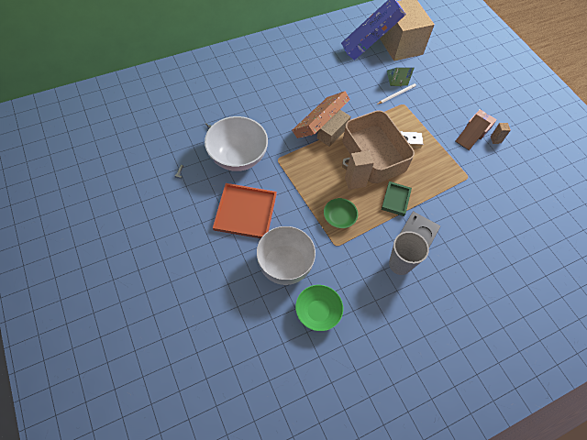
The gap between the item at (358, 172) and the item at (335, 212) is 1.5 in.
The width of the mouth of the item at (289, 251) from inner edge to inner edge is 4.6 in.
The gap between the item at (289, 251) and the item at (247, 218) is 0.7 in.
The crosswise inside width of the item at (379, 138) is 4.3 in.
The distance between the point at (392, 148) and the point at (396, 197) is 5.8 in.
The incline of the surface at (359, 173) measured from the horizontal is 90 degrees.
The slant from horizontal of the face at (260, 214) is 0 degrees.
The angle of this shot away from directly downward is 29 degrees.
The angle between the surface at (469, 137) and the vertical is 58 degrees.
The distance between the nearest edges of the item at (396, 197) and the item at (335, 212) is 2.4 in.
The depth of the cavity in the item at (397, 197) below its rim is 0.3 in.
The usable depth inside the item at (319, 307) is 0.9 in.
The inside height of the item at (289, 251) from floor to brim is 2.4 in.
